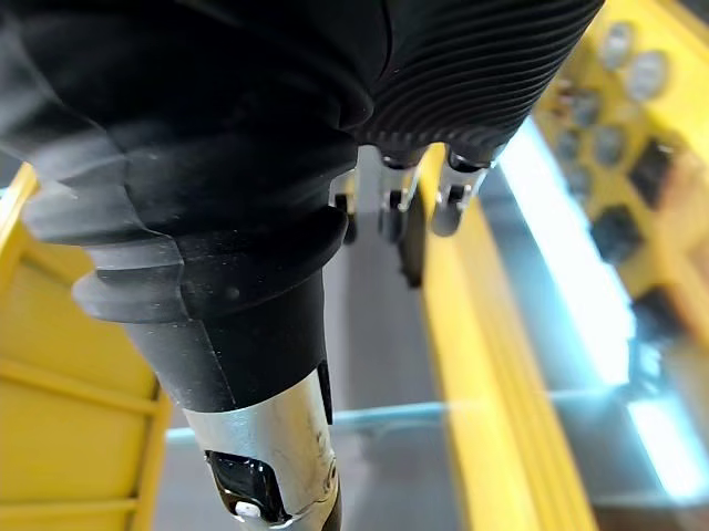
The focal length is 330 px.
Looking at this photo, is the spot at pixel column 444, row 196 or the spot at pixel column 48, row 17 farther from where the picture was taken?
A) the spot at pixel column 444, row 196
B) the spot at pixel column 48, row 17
A
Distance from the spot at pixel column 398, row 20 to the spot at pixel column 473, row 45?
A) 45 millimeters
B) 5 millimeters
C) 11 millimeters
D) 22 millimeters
D
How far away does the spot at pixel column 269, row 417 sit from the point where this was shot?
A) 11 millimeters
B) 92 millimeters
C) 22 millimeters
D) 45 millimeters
B
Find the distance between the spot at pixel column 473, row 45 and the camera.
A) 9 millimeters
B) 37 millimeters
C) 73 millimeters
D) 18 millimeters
C
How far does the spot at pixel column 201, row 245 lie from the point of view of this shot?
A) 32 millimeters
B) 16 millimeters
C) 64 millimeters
C
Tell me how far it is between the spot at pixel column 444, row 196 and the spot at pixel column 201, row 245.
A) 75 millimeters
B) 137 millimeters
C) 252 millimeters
B
